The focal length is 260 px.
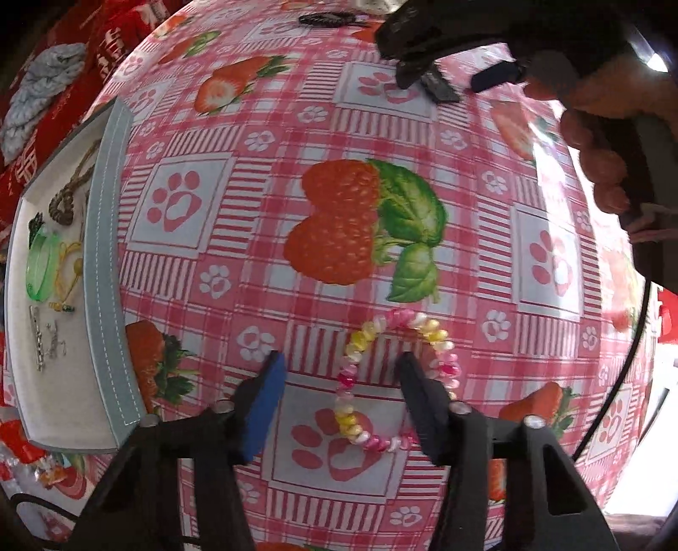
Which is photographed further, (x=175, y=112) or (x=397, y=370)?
(x=175, y=112)

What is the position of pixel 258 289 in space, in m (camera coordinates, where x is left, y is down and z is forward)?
(0.043, 0.000, 0.130)

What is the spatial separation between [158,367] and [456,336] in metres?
0.170

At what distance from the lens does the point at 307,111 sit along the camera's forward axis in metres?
0.150

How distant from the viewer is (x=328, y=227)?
0.135 metres

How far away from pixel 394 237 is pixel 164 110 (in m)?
0.236

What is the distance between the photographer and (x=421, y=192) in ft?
0.457

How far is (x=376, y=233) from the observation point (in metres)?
0.135

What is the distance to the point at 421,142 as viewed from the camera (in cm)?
14.6

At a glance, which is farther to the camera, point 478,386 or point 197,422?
point 478,386

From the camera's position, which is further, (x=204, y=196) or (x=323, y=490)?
(x=204, y=196)

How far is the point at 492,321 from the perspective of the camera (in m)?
0.128

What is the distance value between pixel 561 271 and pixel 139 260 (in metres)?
0.283

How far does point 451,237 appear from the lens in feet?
0.444

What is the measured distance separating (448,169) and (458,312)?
0.089m

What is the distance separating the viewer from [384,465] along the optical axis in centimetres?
11.6

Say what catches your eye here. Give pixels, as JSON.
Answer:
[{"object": "beaded bracelet", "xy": [396, 377]}]

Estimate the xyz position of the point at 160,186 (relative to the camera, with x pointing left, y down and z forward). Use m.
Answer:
(0.127, -0.073, 0.141)
